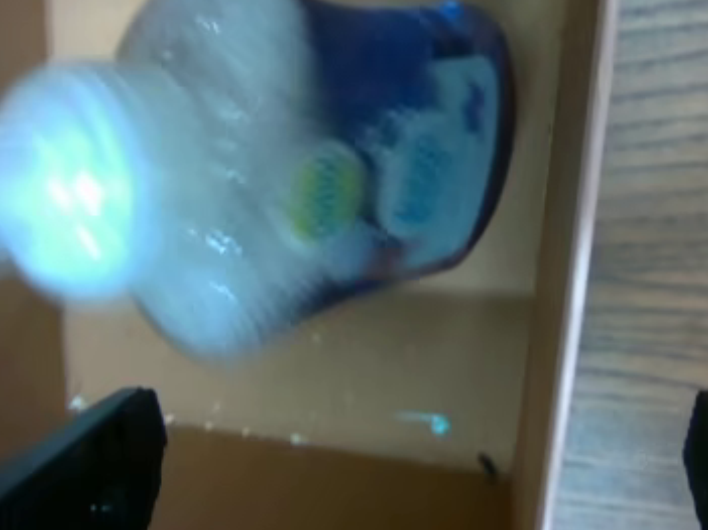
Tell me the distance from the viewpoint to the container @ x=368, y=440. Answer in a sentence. It's 249mm away.
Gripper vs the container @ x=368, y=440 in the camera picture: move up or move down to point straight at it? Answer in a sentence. It's down.
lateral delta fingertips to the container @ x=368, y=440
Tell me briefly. Just about 18mm left.
